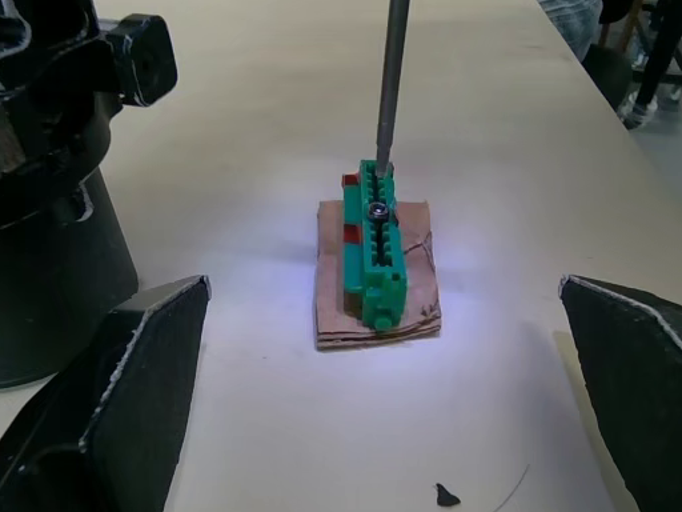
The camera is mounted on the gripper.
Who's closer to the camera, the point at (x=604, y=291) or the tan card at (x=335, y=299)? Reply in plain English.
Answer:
Of the point at (x=604, y=291) and the tan card at (x=335, y=299), the shallower in depth is the point at (x=604, y=291).
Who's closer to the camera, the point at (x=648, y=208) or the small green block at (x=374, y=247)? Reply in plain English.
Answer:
Of the point at (x=648, y=208) and the small green block at (x=374, y=247), the shallower in depth is the small green block at (x=374, y=247).
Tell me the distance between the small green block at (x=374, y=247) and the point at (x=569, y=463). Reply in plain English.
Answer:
A string stretched from the small green block at (x=374, y=247) to the point at (x=569, y=463) would measure 5.5cm.
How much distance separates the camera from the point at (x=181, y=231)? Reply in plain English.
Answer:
The point at (x=181, y=231) has a depth from the camera of 14.4cm.
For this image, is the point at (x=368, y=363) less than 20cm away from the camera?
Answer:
yes
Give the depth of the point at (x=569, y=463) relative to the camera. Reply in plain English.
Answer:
The distance between the lens and the point at (x=569, y=463) is 9.5cm.
